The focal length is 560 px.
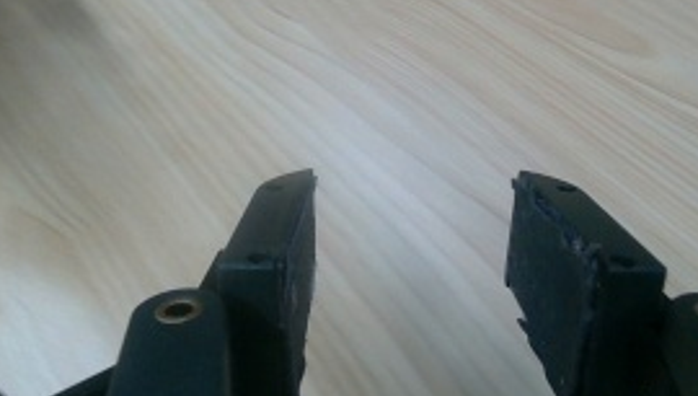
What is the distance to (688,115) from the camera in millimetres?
198

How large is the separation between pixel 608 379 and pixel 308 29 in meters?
0.192

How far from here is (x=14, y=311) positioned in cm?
18.2

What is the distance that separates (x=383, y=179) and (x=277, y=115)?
4.9 centimetres

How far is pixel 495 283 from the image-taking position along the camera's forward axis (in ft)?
0.568

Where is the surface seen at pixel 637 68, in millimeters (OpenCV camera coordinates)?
(110, -49, 210)

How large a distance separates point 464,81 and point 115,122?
13.5cm

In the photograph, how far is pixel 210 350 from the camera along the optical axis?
64 mm

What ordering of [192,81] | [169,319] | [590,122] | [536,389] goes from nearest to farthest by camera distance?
[169,319] < [536,389] < [590,122] < [192,81]

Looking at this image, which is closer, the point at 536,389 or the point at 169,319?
the point at 169,319

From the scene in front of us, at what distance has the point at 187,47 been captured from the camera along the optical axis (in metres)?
0.234

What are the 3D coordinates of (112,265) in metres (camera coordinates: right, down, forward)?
(-0.078, 0.022, 0.187)

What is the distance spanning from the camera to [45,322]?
7.05 inches

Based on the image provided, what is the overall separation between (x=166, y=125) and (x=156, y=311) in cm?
15.6

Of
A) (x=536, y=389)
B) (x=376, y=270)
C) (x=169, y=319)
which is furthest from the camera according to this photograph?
(x=376, y=270)

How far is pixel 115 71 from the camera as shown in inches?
9.10

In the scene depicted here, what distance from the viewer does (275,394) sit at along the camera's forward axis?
3.06 inches

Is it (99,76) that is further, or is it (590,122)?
(99,76)

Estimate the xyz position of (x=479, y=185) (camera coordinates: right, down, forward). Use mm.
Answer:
(45, -4, 191)

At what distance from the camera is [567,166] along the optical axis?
0.628ft

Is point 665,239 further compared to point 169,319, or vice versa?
point 665,239

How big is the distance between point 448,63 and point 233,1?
99 millimetres
